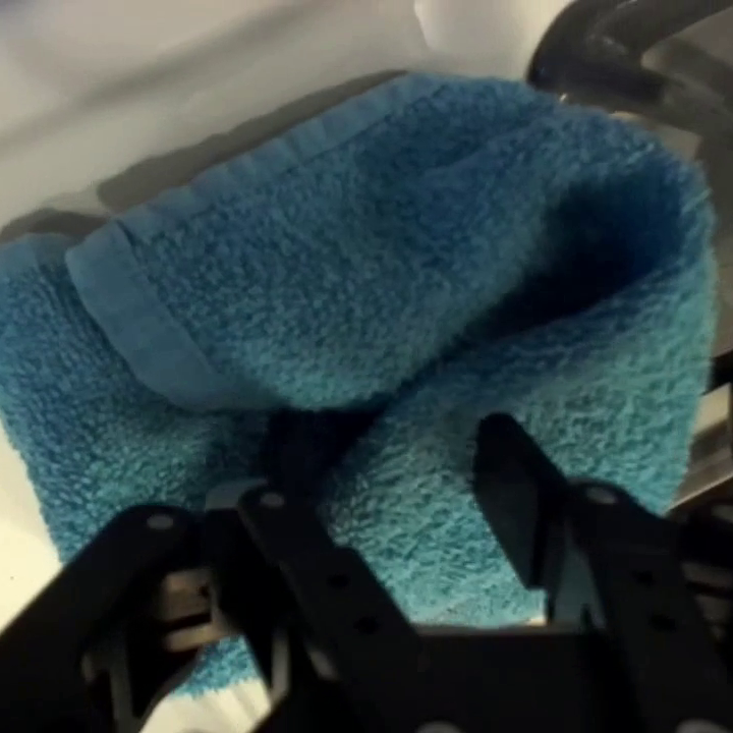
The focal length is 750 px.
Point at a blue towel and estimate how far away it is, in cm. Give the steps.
Position in the image: (433, 266)
Opposite edges: (47, 524), (708, 243)
Apparent size = √((708 - 47)² + (524 - 243)²) = 718 px
True size ≈ 14.7 cm
Depth = focal length · true size / apparent size = 750 · 14.7 / 718 = 15.4 cm
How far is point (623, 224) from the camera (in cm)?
15.9
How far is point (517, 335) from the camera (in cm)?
16.0
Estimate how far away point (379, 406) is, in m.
0.16
